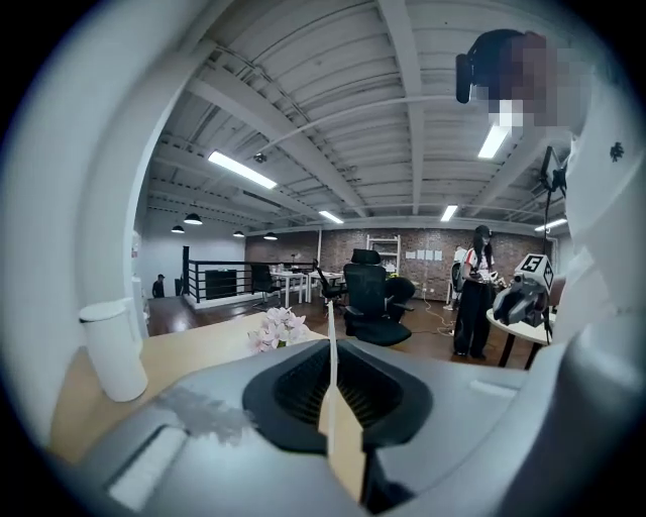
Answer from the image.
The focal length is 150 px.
- Does the spot at pixel 240,183 lie beyond 5.7 m of the camera? Return a boolean.
- False
- Is the spot at pixel 205,307 less than 1.2 m from the camera? Return a boolean.
- False
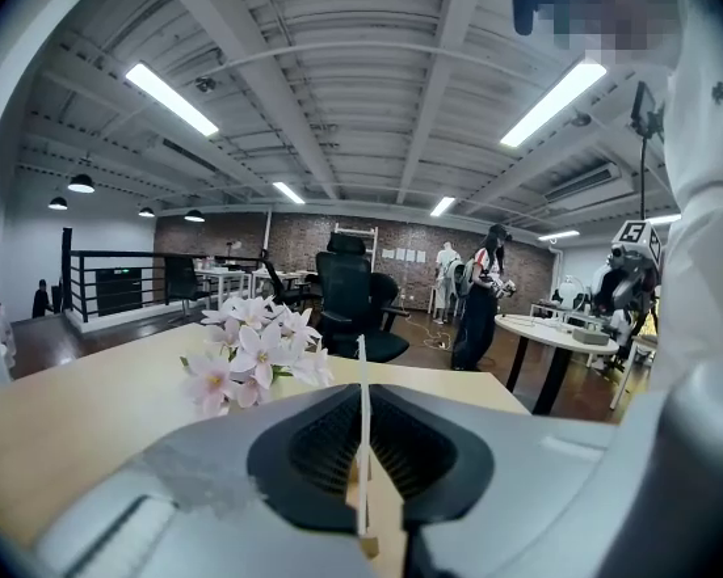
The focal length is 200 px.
- Does the spot at pixel 337,316 lie beyond 0.7 m of the camera? Return a boolean.
- True
- Is the spot at pixel 253,291 less than 1 m from the camera? Return a boolean.
- False
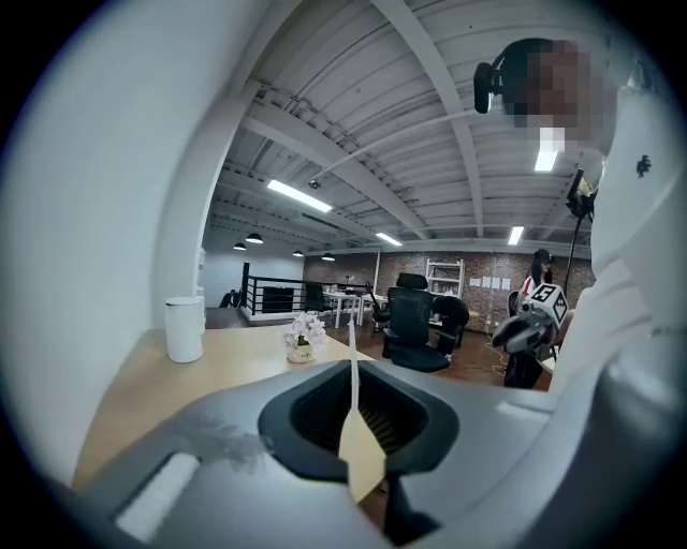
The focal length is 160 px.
- Does the spot at pixel 403,336 lie beyond 3 m of the camera? Return a boolean.
- False
- Is the spot at pixel 391,164 less than 4 m from the camera? Return a boolean.
- True
